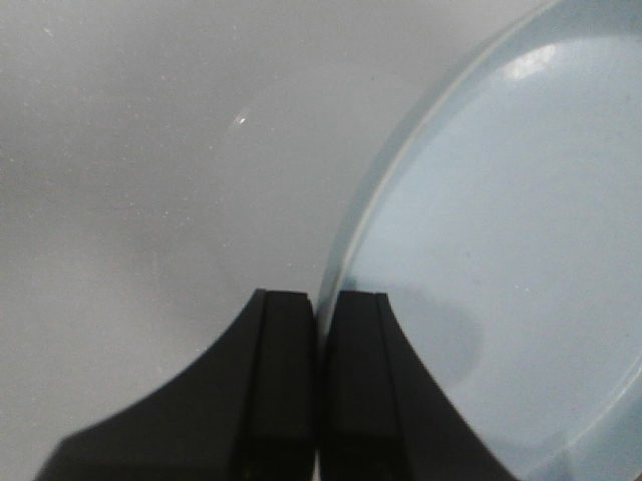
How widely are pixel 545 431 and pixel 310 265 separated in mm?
106

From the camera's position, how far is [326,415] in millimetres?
80

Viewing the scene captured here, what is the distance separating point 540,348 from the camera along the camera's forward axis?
15.3 centimetres

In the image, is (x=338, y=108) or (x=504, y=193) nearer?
(x=504, y=193)

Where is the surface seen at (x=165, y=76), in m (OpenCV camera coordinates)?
(-0.059, -0.053, 0.185)

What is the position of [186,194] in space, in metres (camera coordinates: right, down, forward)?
(-0.053, -0.009, 0.194)

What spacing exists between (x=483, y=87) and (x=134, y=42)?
0.126 metres

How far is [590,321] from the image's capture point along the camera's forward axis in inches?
6.14

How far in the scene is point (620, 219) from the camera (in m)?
0.147

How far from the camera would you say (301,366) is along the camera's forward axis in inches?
3.41

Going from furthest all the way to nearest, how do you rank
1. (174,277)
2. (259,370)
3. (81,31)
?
(174,277) > (81,31) > (259,370)

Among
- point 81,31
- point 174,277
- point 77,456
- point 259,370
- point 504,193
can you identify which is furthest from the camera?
point 174,277

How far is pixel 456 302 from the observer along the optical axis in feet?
0.453

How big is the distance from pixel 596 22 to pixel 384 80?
98 millimetres

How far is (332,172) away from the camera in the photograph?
212mm

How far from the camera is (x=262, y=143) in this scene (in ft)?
0.656

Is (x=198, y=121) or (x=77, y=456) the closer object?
(x=77, y=456)

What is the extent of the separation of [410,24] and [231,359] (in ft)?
0.574

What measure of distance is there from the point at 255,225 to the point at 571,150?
0.120m

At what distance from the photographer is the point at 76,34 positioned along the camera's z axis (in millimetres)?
173

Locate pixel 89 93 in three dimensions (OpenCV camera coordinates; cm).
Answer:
(-8.3, -4.5, 17.8)

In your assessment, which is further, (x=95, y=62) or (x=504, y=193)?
(x=95, y=62)

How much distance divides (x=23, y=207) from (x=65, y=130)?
0.031m
